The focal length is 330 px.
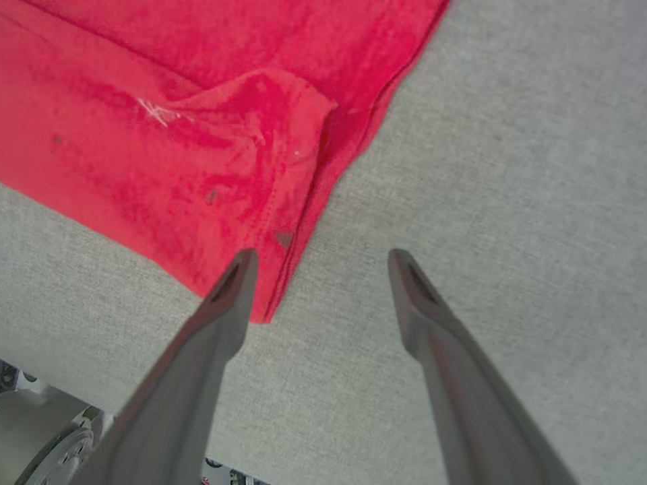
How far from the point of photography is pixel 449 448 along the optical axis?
0.215 feet

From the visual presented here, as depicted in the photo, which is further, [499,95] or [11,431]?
[11,431]

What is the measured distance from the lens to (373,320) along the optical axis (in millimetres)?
154

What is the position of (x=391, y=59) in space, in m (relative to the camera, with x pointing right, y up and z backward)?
(0.026, 0.072, -0.127)

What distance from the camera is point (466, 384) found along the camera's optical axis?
67mm

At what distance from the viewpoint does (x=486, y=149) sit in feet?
0.442

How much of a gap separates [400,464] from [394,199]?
14.3 centimetres

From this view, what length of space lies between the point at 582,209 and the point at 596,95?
4.7 cm

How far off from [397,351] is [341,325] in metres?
0.030

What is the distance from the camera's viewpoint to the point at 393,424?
16.9cm

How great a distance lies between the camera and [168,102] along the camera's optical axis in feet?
0.431

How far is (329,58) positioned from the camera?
128 millimetres

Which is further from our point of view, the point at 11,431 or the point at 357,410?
the point at 11,431

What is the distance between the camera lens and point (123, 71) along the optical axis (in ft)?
0.432

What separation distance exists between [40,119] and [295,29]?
0.121m

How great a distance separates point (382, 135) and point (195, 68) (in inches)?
3.23

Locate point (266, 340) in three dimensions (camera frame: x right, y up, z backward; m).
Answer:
(-0.028, -0.048, -0.161)

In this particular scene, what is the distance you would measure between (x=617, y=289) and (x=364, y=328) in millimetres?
114

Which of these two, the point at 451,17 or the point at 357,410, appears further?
the point at 357,410

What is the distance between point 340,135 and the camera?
133mm

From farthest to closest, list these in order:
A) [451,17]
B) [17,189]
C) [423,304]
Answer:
[17,189], [451,17], [423,304]

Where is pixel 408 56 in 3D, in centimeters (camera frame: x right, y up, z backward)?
(3.3, 7.3, -12.6)

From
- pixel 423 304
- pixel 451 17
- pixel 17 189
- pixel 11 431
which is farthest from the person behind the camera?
pixel 11 431
